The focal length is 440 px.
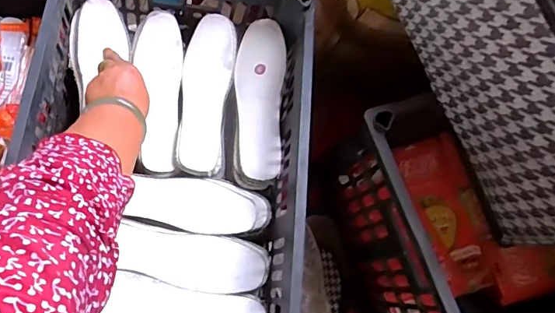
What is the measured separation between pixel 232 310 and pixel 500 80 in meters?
0.382

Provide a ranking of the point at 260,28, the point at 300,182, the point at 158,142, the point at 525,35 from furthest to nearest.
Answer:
the point at 260,28, the point at 158,142, the point at 300,182, the point at 525,35

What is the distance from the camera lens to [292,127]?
0.581 metres

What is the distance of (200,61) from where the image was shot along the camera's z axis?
62.2cm

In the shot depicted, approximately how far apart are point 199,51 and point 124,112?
0.198 metres

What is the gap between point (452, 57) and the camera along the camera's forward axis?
1.788ft

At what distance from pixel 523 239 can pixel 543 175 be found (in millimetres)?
98

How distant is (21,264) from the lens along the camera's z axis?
20.0 centimetres

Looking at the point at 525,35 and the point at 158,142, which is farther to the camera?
the point at 158,142

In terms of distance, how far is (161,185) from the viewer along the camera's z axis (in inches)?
22.32

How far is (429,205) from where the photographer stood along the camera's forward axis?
787 mm

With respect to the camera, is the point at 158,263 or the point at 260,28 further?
the point at 260,28

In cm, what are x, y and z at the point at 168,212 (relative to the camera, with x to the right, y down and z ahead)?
(-14.5, 7.3, 56.0)

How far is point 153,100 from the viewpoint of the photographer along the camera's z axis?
59.5cm

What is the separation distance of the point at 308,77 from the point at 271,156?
0.368ft

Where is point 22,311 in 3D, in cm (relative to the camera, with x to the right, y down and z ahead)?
(-11.1, 6.8, 17.4)

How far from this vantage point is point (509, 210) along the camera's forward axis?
0.557 m

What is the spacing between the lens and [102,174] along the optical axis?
0.336m

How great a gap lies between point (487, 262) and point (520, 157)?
1.090ft

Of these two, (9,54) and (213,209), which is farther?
(9,54)

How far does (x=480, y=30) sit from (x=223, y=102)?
0.305 meters

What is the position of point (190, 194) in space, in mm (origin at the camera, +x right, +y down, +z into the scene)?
(-118, 50, 575)

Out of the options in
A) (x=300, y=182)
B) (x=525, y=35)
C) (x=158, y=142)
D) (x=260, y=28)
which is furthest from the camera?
(x=260, y=28)
